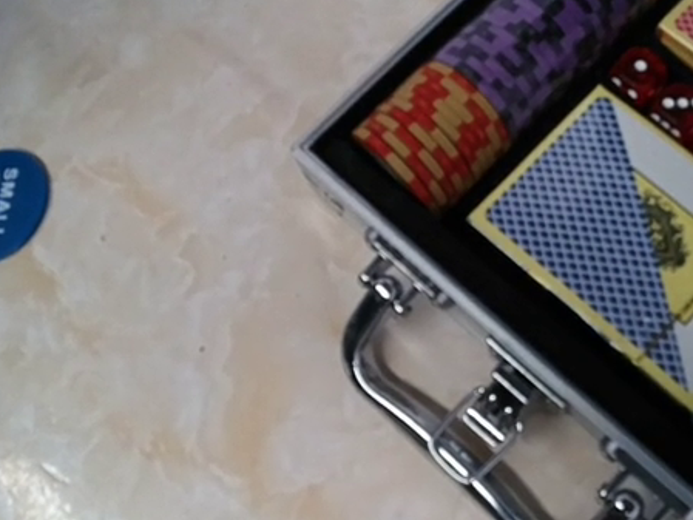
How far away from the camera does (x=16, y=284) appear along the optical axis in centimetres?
29.5

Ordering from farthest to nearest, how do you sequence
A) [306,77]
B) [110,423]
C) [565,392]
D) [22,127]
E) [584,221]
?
[22,127] → [306,77] → [110,423] → [584,221] → [565,392]

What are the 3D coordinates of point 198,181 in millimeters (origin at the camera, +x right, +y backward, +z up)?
(-56, -293, 30)

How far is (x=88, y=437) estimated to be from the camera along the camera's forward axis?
10.57 inches

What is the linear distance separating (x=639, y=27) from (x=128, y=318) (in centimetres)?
20.8

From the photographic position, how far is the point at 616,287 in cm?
22.4

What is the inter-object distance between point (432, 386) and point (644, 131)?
0.106m

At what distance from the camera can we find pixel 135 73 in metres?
0.317

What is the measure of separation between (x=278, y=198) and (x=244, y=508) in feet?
0.359

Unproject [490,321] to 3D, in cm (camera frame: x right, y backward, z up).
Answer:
(4.1, -22.1, -1.8)

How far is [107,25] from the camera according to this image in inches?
12.96

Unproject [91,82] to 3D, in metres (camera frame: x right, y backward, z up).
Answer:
(-0.107, -0.320, 0.075)

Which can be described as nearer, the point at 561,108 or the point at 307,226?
the point at 561,108

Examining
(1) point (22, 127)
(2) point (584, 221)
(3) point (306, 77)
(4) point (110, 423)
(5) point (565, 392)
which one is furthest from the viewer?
(1) point (22, 127)

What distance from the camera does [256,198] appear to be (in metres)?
0.286

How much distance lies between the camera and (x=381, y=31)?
0.300 meters

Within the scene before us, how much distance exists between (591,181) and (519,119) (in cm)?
3.0

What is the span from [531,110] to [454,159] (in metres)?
0.032

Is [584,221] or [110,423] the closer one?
[584,221]

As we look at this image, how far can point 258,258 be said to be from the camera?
27.8cm

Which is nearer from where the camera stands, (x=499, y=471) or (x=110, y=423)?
(x=499, y=471)

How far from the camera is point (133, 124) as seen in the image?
1.012 feet
